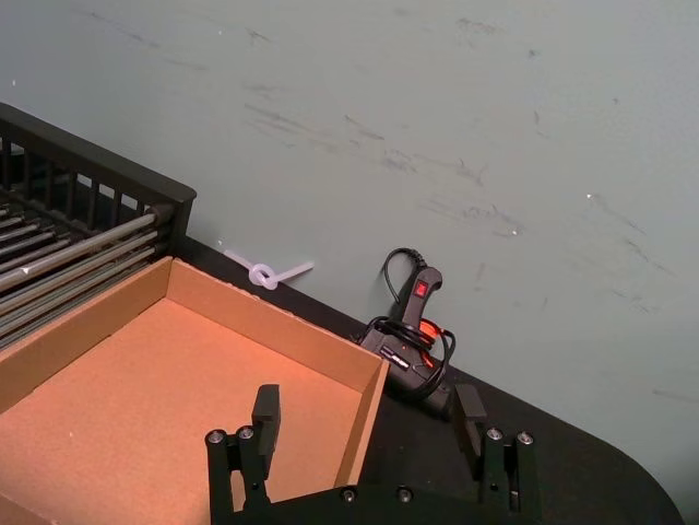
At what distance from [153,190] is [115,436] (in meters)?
0.190

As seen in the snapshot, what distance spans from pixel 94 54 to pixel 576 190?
1.560 ft

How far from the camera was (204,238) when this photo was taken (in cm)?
47.3

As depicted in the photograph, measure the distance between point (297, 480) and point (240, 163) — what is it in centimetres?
29.5

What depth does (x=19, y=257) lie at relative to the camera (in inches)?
13.01

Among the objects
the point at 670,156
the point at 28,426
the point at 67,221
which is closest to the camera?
the point at 28,426

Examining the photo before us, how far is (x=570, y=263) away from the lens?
1.199 ft

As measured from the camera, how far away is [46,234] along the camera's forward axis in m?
0.368

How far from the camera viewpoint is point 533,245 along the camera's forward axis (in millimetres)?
369

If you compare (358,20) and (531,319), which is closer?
(358,20)

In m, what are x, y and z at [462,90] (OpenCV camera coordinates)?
(0.089, -0.143, 0.343)

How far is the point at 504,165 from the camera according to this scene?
35.4 cm

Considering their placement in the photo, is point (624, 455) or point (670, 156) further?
point (624, 455)

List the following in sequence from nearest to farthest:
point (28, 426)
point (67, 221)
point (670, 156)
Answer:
point (28, 426), point (670, 156), point (67, 221)

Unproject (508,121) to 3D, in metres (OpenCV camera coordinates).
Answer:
(0.125, -0.117, 0.341)

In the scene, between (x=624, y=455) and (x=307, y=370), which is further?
(x=624, y=455)

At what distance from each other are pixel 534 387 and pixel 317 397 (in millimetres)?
223

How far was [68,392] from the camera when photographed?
26.3cm

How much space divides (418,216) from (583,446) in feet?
0.867

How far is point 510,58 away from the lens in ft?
1.067

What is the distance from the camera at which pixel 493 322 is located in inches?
15.99

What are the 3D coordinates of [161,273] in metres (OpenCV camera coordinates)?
(-0.155, 0.004, 0.347)

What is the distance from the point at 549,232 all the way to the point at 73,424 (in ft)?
1.208
